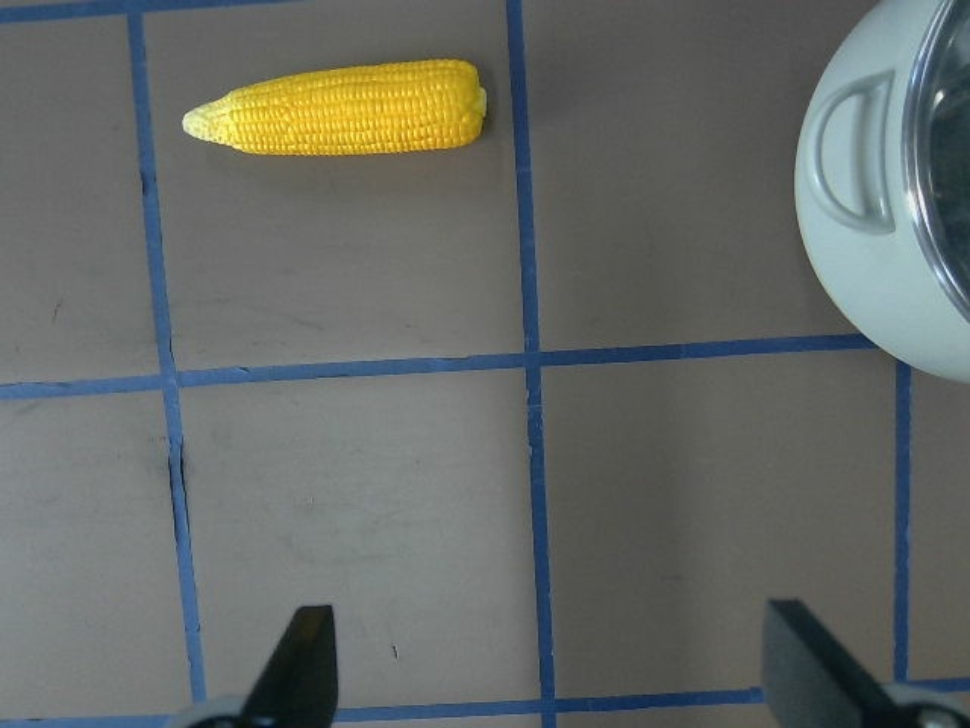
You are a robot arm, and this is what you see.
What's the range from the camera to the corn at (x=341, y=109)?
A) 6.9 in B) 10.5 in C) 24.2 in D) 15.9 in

D) 15.9 in

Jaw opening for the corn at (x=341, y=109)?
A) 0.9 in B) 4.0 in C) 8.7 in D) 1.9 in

D) 1.9 in

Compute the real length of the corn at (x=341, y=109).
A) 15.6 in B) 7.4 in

B) 7.4 in

